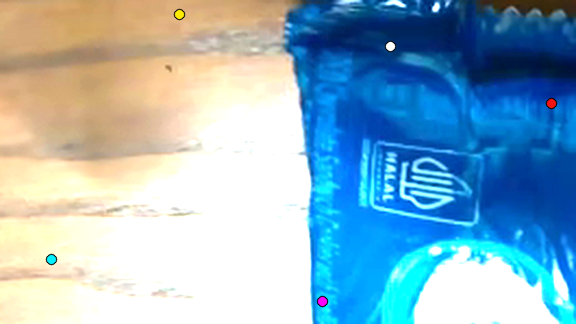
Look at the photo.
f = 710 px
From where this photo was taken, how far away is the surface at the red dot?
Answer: Roughly 9.3 cm.
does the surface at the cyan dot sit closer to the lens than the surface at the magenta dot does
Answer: No.
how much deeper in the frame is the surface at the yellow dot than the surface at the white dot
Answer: Roughly 2.3 cm.
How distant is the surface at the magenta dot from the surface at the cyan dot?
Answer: Roughly 5.9 cm.
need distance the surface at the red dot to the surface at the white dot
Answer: Roughly 2.3 cm.
